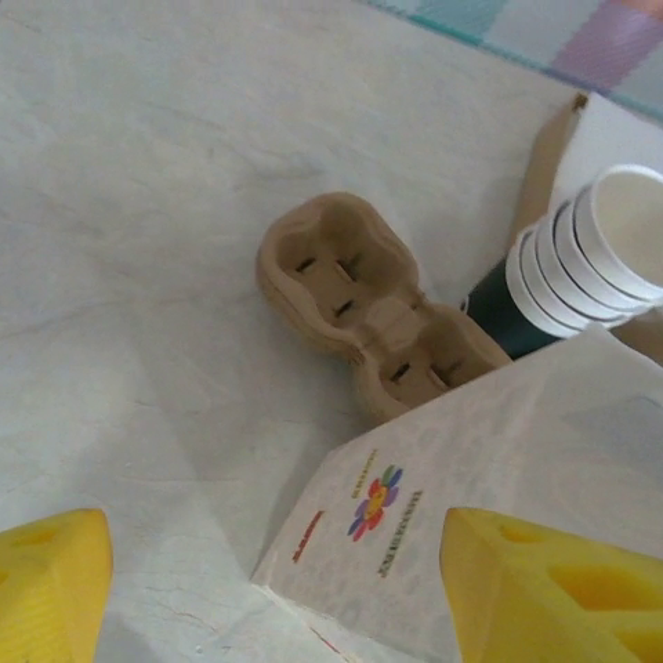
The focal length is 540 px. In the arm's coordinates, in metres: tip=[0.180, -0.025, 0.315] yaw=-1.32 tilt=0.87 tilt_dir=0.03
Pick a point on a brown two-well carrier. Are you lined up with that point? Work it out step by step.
Brown two-well carrier: at (369, 311)
Where the gripper would land if lowered straight down: (163, 549)
Offset right in the image ≈ 0.129 m
Offset up in the image ≈ 0.157 m
Image right, in the arm's axes = (cos(yaw), sin(yaw)) = (cos(-1.32), sin(-1.32)) = (0.248, -0.969)
Image up, in the arm's axes = (-sin(yaw), cos(yaw)) = (0.969, 0.248)
Move = offset right × image right + offset up × image up = 0.129 × (0.248, -0.969) + 0.157 × (0.969, 0.248) = (0.184, -0.086) m
Goal = tip + move = (0.180, -0.025) + (0.184, -0.086) = (0.364, -0.111) m
Distance to move = √(0.184² + (-0.086)²) = 0.203 m
Lined up (within 0.02 m)? 0.203 ≥ 0.02, so no
